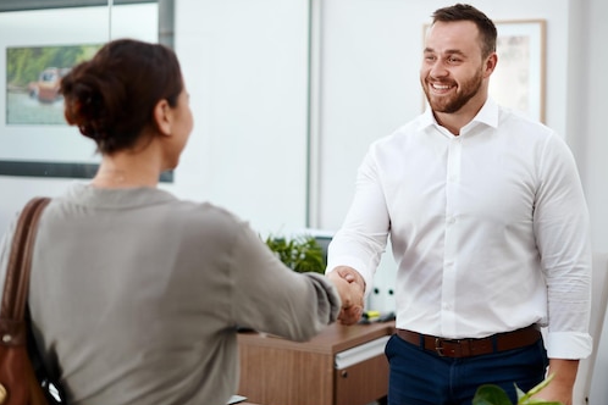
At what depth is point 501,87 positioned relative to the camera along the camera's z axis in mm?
4171

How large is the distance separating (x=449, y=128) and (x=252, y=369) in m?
1.60

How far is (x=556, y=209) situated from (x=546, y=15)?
6.14 feet

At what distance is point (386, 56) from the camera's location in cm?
451

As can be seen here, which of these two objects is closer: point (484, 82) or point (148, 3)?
point (484, 82)

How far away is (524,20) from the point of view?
413cm

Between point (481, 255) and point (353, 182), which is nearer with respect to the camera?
point (481, 255)

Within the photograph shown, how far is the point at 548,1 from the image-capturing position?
4092 mm

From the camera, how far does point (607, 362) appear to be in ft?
13.4

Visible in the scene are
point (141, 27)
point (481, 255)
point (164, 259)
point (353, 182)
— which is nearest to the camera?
point (164, 259)

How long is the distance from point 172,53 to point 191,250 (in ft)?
1.14

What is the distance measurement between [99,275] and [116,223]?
86 mm

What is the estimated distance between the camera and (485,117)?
2598 mm

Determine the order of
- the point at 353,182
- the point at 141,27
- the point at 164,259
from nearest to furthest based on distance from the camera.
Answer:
the point at 164,259 < the point at 141,27 < the point at 353,182

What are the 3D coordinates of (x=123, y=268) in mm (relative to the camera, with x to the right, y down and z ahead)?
(-287, 106, 1507)

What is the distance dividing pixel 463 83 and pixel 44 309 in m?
1.43

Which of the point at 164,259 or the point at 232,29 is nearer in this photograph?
the point at 164,259

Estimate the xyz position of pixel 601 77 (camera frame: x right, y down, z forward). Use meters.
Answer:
(1.30, -0.55, 4.07)

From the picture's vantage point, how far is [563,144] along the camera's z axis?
255 cm

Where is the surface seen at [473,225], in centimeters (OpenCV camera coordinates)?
(45, 6, 252)

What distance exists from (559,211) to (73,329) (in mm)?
1413

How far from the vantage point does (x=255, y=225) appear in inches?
179

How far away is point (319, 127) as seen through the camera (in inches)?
186
